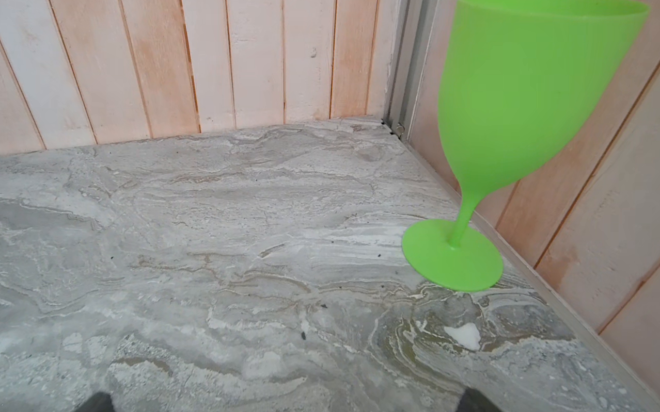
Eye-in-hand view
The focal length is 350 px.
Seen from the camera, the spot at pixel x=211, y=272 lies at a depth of 256mm.
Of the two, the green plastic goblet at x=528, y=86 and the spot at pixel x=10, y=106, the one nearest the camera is the green plastic goblet at x=528, y=86.
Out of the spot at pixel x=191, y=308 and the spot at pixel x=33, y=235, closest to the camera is the spot at pixel x=191, y=308.
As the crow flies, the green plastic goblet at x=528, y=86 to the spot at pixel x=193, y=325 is 238mm.
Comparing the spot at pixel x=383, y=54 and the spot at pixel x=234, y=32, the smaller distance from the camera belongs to the spot at pixel x=234, y=32.
